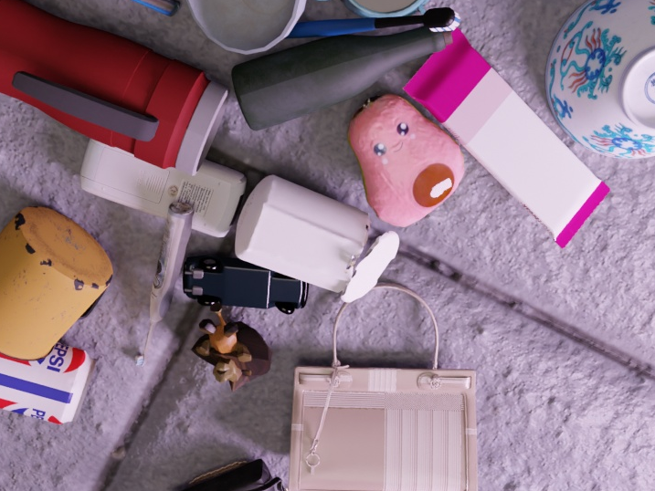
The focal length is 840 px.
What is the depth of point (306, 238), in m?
0.664
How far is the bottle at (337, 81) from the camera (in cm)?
66.5
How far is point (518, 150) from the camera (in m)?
0.686
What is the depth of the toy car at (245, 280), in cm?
74.6
